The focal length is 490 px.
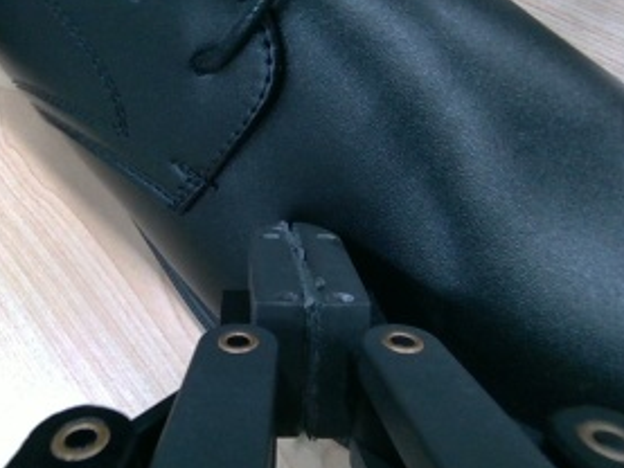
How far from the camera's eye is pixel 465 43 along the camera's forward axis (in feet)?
0.303

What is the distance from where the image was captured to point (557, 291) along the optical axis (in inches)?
3.39

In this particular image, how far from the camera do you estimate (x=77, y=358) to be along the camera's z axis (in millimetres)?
153

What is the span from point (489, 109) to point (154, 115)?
0.266ft

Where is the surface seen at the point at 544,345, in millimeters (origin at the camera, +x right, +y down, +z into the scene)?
(39, 19, 88)

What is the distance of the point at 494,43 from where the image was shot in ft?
0.301

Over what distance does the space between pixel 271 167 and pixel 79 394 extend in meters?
0.099

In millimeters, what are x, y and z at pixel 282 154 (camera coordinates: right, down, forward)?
(-7, -18, 109)

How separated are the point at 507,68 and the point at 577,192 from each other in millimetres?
25

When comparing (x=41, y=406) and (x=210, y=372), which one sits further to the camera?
(x=41, y=406)

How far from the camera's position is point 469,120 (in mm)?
91

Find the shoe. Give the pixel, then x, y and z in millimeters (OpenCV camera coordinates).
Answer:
(471, 138), at (28, -17, 90)

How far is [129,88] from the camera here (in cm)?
12.7

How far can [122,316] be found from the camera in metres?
0.155

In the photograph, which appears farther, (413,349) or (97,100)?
(97,100)

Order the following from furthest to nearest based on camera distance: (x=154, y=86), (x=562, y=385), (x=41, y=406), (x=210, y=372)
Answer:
(x=41, y=406) → (x=154, y=86) → (x=562, y=385) → (x=210, y=372)

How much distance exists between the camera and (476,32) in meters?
0.093
